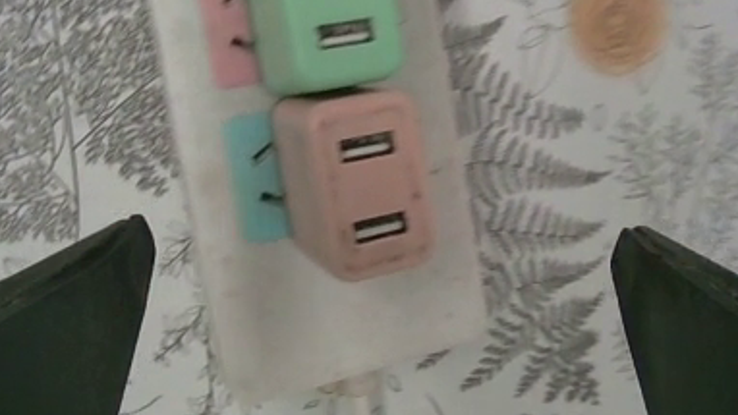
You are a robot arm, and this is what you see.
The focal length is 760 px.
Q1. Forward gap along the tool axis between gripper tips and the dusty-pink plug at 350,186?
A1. 2 cm

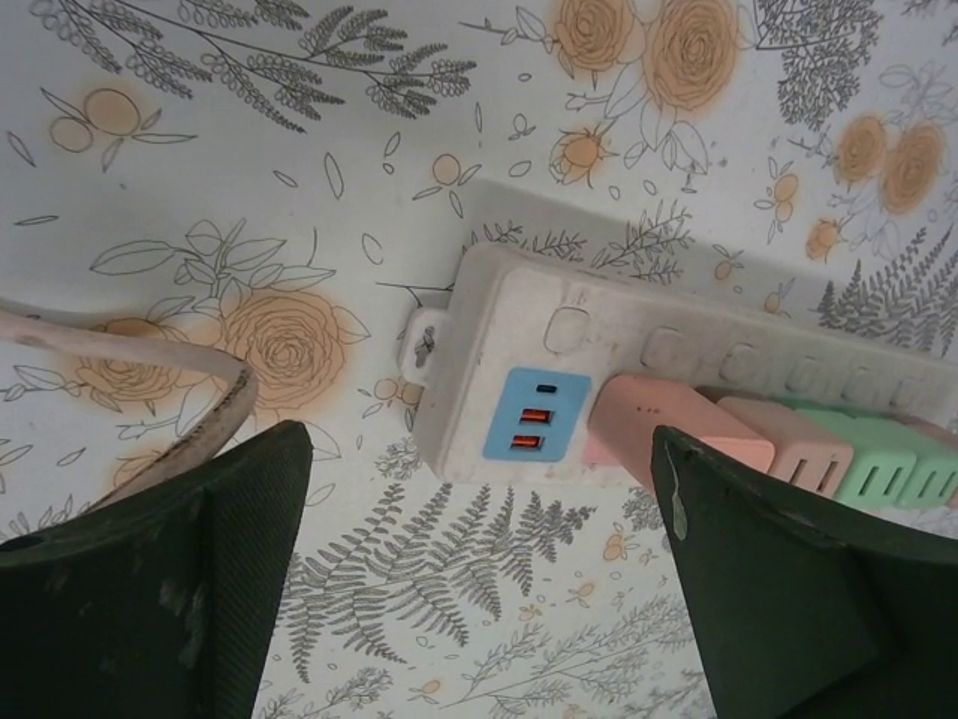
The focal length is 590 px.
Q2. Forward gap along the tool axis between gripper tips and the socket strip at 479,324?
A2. 4 cm

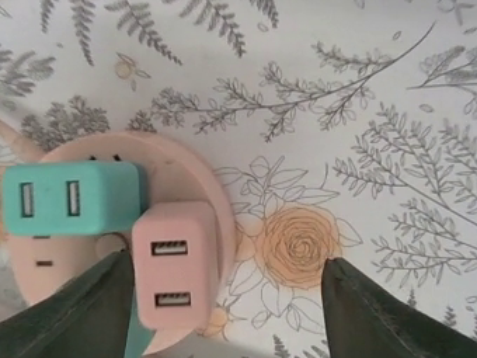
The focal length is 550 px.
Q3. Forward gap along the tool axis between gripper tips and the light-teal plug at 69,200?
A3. 4 cm

